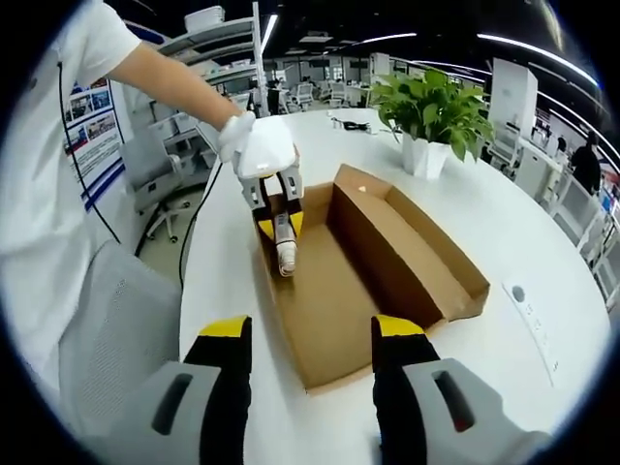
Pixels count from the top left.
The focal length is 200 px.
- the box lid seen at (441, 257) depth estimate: 317 mm
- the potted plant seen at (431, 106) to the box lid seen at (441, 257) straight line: 336 mm
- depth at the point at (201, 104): 223 mm
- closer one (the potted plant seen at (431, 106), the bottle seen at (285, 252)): The bottle
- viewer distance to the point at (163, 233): 1642 mm
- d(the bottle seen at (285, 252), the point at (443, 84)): 542 mm
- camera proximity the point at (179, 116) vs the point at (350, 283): The point at (350, 283)
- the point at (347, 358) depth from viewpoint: 219 mm
